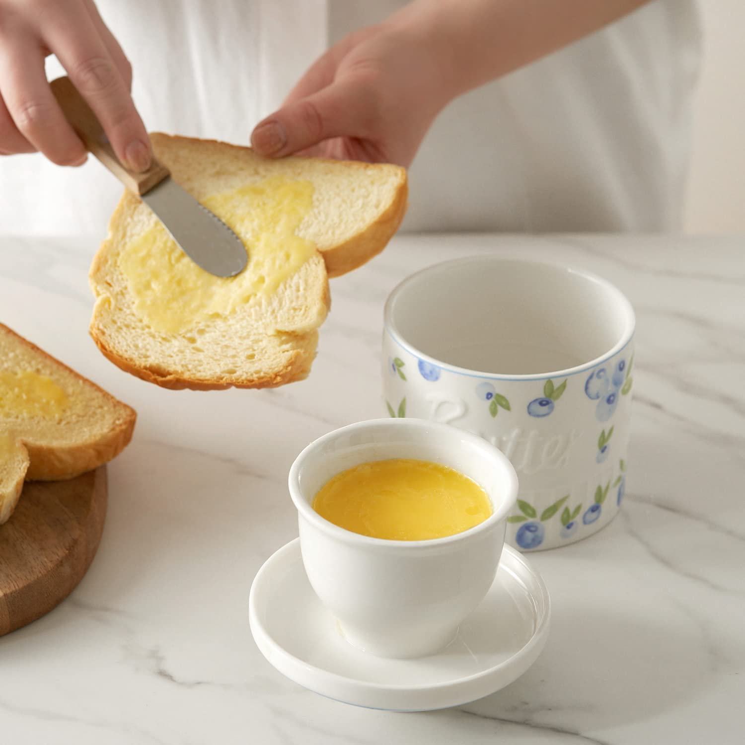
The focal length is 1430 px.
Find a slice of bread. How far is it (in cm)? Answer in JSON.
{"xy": [262, 319], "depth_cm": 58.9}
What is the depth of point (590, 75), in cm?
80.6
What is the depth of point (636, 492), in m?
0.587
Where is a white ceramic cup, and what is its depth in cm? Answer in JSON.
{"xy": [523, 381], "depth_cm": 52.1}
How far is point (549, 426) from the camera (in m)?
0.528
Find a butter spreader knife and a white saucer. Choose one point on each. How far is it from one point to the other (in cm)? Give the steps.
Butter spreader knife: at (159, 193), depth: about 62.6 cm
White saucer: at (399, 679), depth: about 48.8 cm
Offset across the image: about 21.0 cm
Depth offset = 62.6 - 48.8 = 13.8 cm
Total distance = sqrt(offset across the image^2 + depth offset^2) = sqrt(21.0^2 + 13.8^2) = 25.1 cm
